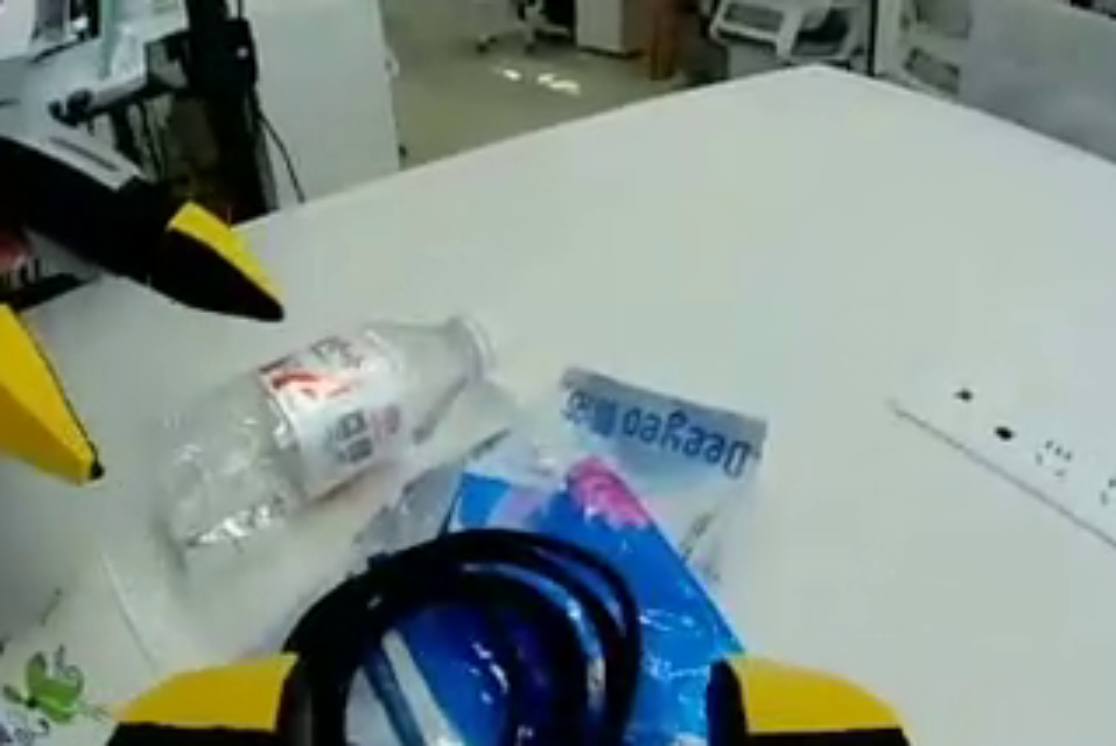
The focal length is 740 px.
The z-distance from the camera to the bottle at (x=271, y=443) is 28.5 centimeters.
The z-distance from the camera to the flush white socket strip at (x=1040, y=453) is 28.7 centimeters.
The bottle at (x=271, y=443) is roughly 5.7 centimeters across.
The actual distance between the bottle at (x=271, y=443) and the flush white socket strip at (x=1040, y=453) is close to 35.7 centimeters.
